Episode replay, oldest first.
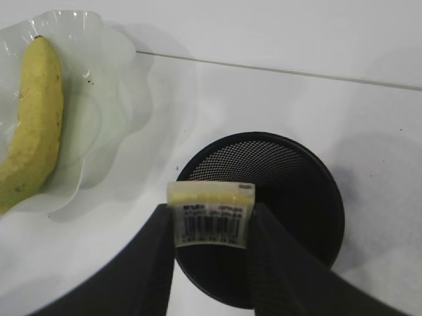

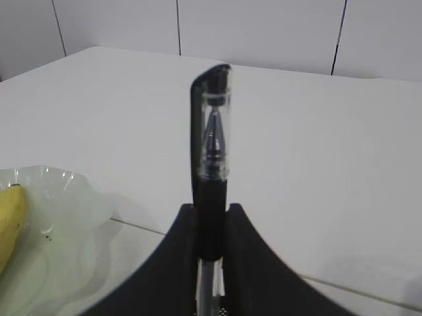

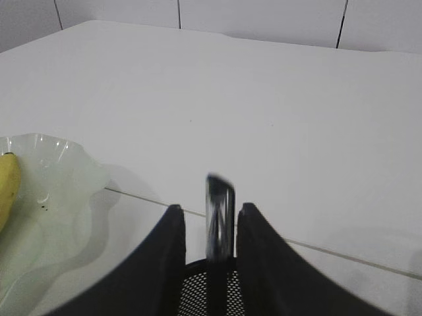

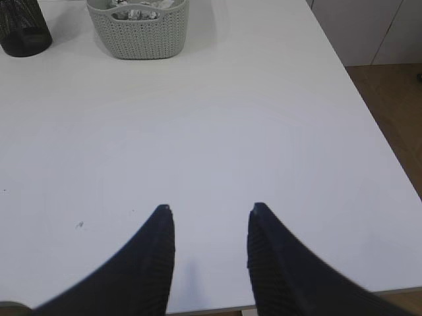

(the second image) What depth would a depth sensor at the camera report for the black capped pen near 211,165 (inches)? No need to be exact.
It's roughly 4 in from the lens.
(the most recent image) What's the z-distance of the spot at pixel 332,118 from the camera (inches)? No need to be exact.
About 18 in.
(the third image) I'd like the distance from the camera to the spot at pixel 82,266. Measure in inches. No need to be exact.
It's roughly 11 in from the lens.
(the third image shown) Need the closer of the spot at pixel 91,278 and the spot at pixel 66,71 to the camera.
That would be the spot at pixel 91,278.
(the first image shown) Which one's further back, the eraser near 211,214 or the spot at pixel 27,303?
The more distant is the spot at pixel 27,303.
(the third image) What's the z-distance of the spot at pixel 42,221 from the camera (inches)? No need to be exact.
Roughly 12 in from the viewpoint.
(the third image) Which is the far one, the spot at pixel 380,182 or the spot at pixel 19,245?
The spot at pixel 380,182 is the more distant one.
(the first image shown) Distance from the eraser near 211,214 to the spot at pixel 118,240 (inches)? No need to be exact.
That's roughly 7 in.
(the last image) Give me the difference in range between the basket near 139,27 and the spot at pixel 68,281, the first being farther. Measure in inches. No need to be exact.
Looks like 6 in.
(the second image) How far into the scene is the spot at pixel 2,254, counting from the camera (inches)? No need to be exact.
The depth is 12 in.
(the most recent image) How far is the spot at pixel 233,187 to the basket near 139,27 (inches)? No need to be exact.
Looks like 11 in.
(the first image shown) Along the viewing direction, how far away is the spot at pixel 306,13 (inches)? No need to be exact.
About 13 in.
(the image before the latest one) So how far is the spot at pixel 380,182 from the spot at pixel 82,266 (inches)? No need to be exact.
That's roughly 12 in.
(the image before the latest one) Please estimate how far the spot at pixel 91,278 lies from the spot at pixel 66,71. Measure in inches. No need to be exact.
Best guess: 19 in.
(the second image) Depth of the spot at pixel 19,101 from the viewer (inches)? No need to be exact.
Close to 25 in.
